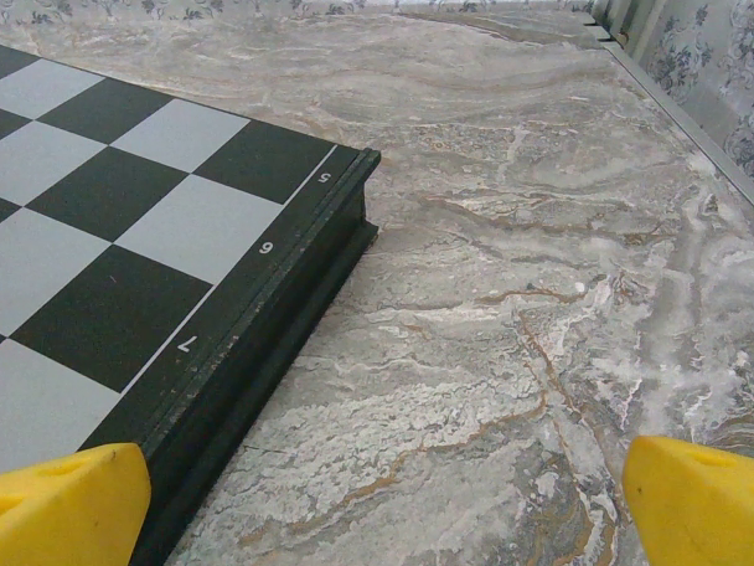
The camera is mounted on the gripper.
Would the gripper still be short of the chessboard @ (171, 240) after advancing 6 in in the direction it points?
no

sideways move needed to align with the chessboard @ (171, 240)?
2.7 in left

